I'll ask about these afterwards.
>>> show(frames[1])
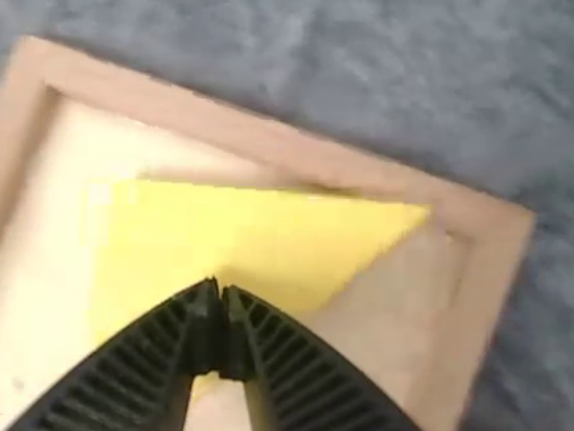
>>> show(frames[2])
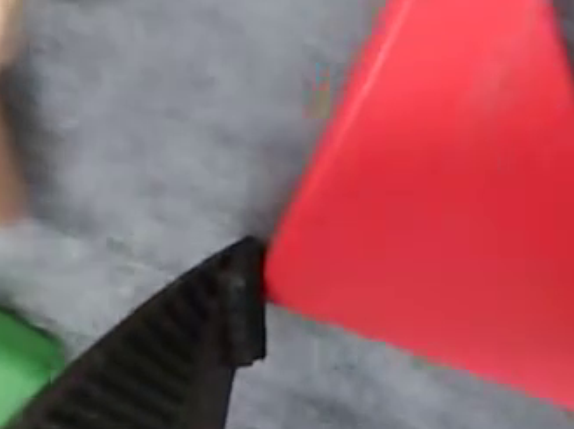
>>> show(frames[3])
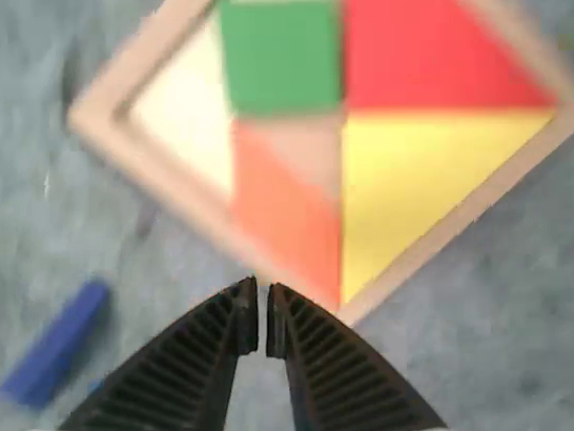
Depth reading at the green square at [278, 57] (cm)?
About 14.4 centimetres.
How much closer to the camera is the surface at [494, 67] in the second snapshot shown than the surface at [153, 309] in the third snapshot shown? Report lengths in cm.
8.0 centimetres.
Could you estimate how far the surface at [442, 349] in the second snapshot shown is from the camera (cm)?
About 12.1 centimetres.
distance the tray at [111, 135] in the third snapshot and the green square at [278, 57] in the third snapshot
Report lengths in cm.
About 5.9 centimetres.
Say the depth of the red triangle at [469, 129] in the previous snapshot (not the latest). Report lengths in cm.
About 10.3 centimetres.
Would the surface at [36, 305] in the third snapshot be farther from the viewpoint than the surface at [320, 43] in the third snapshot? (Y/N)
Y.
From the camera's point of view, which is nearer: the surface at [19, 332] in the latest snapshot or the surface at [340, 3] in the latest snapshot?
The surface at [340, 3] in the latest snapshot.
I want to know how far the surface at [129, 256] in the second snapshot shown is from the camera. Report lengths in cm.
About 12.9 centimetres.
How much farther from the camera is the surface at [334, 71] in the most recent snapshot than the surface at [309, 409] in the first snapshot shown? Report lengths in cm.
5.2 centimetres.
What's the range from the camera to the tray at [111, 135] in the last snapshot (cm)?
About 15.2 centimetres.
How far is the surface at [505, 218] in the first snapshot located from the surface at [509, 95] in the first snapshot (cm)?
About 2.6 centimetres.
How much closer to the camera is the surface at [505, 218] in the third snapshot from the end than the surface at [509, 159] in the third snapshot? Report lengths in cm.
2.8 centimetres.
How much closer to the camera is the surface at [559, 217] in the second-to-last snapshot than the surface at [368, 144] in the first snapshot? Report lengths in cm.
2.4 centimetres.
